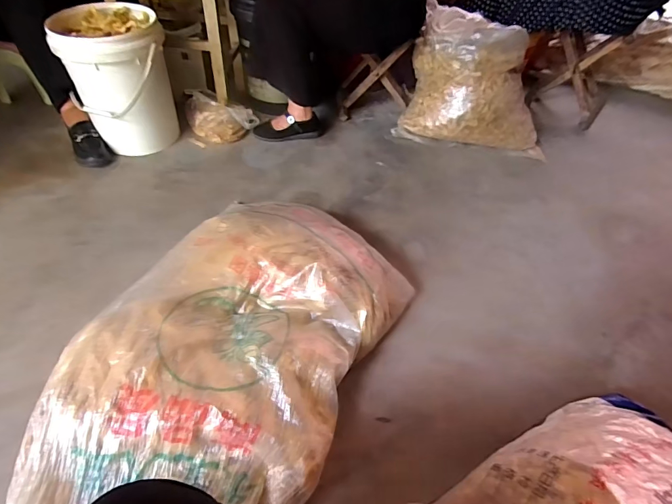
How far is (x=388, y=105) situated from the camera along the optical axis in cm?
167.1

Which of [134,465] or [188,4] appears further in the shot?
[188,4]

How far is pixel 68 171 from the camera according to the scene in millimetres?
1233

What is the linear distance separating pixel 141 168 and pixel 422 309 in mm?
972

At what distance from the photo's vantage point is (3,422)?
2.252 ft

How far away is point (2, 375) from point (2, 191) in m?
0.718

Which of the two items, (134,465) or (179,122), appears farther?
(179,122)

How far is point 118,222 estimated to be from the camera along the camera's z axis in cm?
110.2

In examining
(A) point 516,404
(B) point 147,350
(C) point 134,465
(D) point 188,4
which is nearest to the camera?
(C) point 134,465

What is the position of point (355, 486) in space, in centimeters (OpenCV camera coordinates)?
(3.2, 40.8, 65.8)

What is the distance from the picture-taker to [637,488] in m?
0.476

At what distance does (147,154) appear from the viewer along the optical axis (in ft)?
4.270

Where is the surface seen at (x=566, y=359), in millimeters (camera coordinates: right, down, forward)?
(503, 238, 866)

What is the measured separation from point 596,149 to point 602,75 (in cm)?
58.8

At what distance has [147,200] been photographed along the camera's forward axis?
1157 millimetres

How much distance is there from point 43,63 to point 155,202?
2.122 ft

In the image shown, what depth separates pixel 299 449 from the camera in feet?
2.010

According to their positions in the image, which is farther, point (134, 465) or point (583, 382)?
point (583, 382)

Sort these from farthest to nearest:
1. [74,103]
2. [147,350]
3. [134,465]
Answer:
[74,103] → [147,350] → [134,465]

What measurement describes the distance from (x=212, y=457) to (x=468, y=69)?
1299mm

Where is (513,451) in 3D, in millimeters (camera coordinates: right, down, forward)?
(275, 311, 602)

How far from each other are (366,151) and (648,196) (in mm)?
955

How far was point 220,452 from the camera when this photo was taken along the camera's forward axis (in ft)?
2.031
